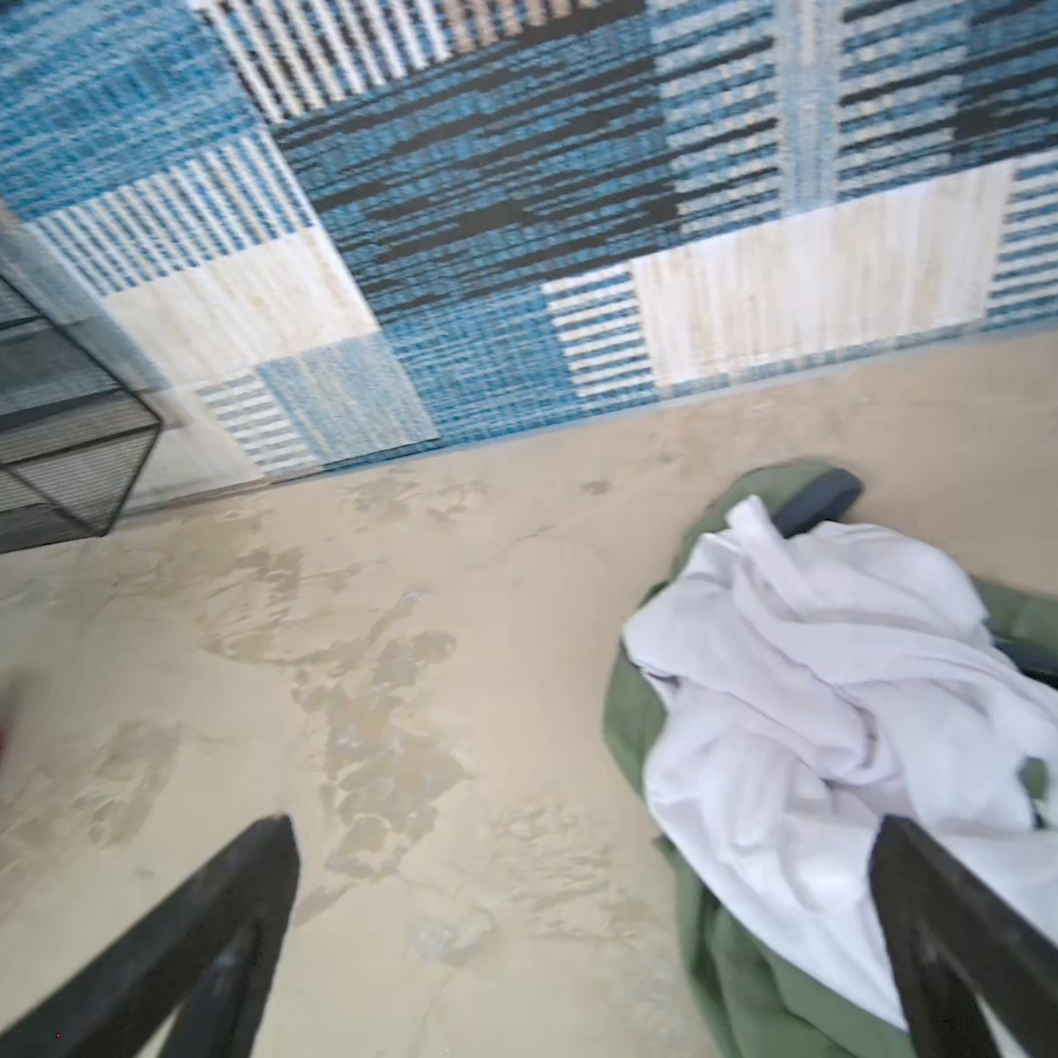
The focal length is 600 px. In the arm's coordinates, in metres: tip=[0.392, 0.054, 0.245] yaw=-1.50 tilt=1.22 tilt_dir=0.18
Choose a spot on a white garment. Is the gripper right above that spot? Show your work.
White garment: at (844, 697)
Where the gripper would land: (714, 998)
Gap right in the image ≈ 0.070 m
Gap up in the image ≈ 0.085 m
Image right, in the arm's axes = (cos(yaw), sin(yaw)) = (cos(-1.50), sin(-1.50)) = (0.071, -0.997)
Image up, in the arm's axes = (-sin(yaw), cos(yaw)) = (0.997, 0.071)
Move = gap right * image right + gap up * image up = 0.070 * (0.071, -0.997) + 0.085 * (0.997, 0.071) = (0.090, -0.064) m
Goal = tip + move = (0.392, 0.054) + (0.090, -0.064) = (0.482, -0.010) m
Length of the move = sqrt(0.090^2 + (-0.064)^2) = 0.110 m
Lined up (within 0.02 m)? 0.110 >= 0.02, so no
